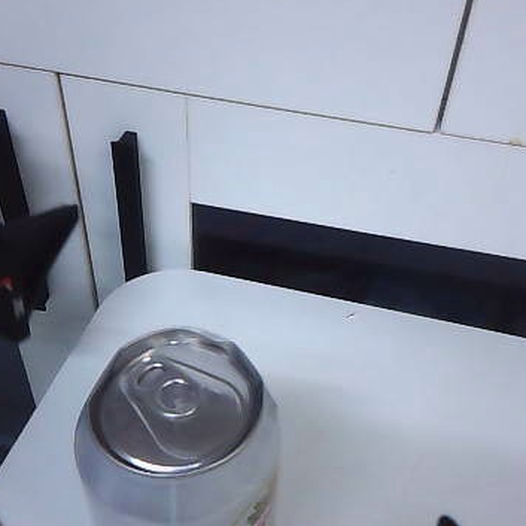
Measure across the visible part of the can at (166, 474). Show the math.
Physical size: about 5.7 cm
Endpoints: (81, 474), (276, 474)
Size in the image = 276 - 81 = 195 px
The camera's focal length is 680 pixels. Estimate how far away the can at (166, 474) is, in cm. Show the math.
Depth = focal length * physical size / size in the image = 680 * 5.7 / 195 = 19.9 cm
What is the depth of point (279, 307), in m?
0.401
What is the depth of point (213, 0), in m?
0.318
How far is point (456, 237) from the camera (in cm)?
38.0
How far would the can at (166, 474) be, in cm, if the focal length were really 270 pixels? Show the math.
Depth = focal length * physical size / size in the image = 270 * 5.7 / 195 = 7.9 cm
